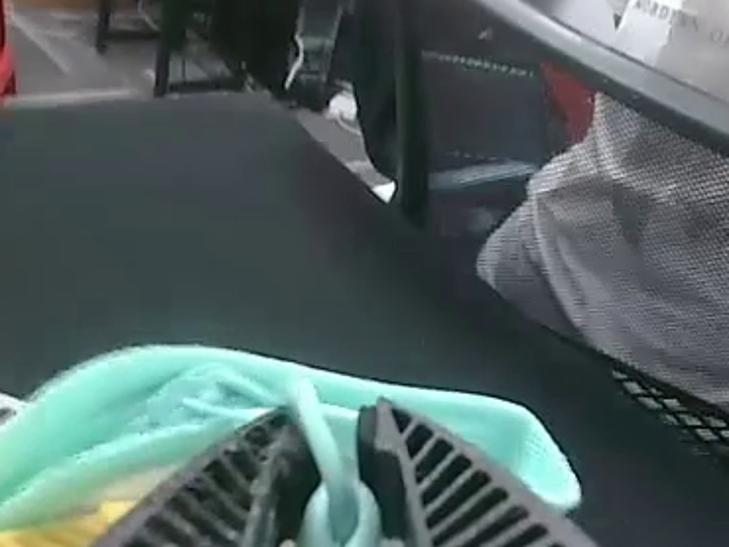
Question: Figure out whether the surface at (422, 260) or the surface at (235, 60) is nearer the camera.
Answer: The surface at (422, 260)

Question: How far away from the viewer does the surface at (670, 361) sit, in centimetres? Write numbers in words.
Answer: Seventy centimetres

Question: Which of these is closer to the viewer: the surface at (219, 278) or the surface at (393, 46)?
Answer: The surface at (219, 278)

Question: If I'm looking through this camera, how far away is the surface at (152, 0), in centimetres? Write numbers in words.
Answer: Two hundred forty-four centimetres

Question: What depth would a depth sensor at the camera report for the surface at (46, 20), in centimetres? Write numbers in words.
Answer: Two hundred thirty-one centimetres

